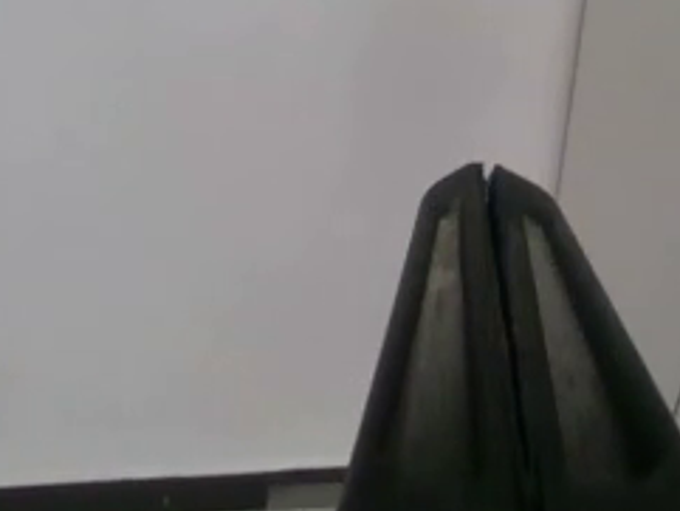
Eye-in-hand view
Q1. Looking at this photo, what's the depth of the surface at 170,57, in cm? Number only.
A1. 62.0

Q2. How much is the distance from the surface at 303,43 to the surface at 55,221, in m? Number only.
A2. 0.242

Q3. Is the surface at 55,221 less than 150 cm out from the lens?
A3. Yes.

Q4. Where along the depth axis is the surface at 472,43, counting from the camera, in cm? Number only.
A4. 61.7

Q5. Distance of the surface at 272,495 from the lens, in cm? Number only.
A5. 94.2

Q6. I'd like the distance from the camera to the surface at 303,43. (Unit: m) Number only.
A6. 0.617

